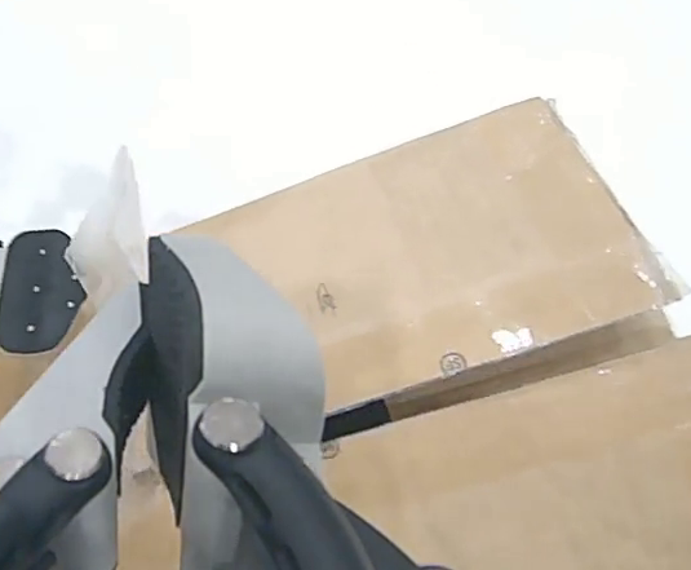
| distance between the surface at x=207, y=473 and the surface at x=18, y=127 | 55.0 cm |
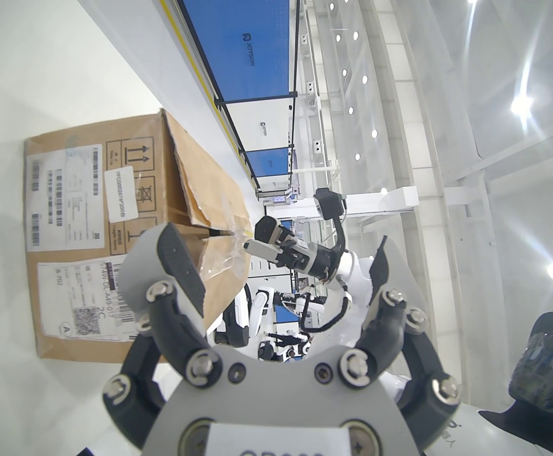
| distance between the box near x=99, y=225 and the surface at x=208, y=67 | 283.1 cm |
